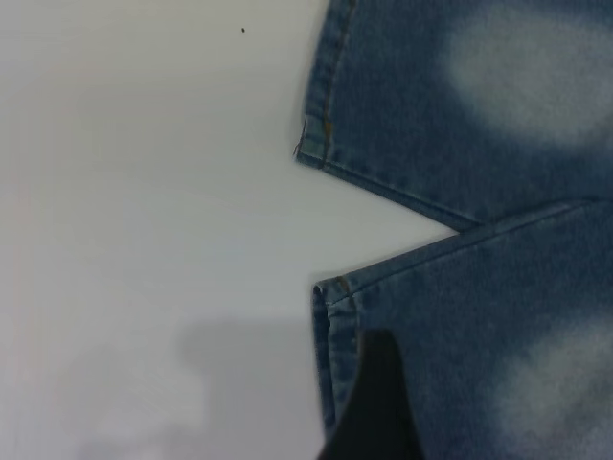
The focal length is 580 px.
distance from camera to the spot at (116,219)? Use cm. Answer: 35.8
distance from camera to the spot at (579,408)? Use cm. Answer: 31.6
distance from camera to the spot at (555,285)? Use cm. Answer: 33.7
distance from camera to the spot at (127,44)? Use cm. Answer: 39.9
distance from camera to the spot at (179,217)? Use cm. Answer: 36.4
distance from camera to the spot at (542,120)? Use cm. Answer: 37.9
